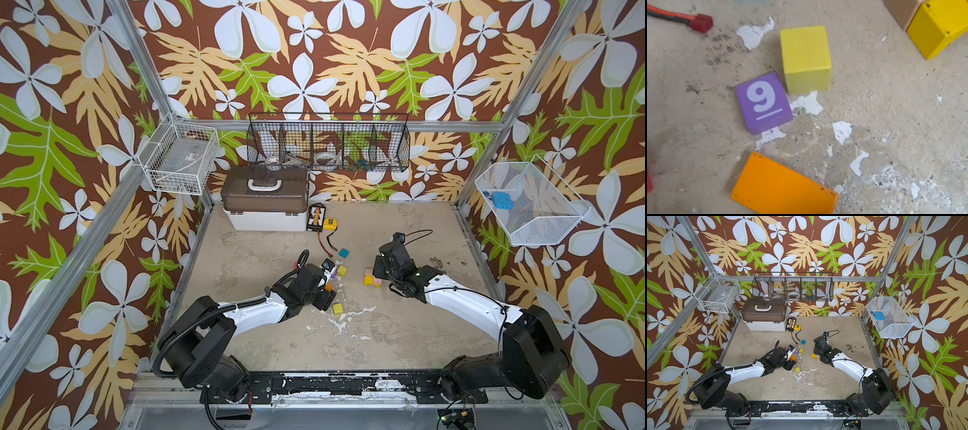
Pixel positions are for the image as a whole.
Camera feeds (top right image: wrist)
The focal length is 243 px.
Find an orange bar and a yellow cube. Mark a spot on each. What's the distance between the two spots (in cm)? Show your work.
Orange bar: at (785, 198), depth ≈ 13.9 cm
Yellow cube: at (806, 57), depth ≈ 14.8 cm
Offset in the image plane ≈ 7.8 cm
Depth offset = 14.8 - 13.9 = 0.9 cm
Total distance = √(offset in the image plane² + depth offset²) = √(7.8² + 0.9²) = 7.9 cm
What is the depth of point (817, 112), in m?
0.17
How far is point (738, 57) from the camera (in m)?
0.18
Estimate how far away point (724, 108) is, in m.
0.17
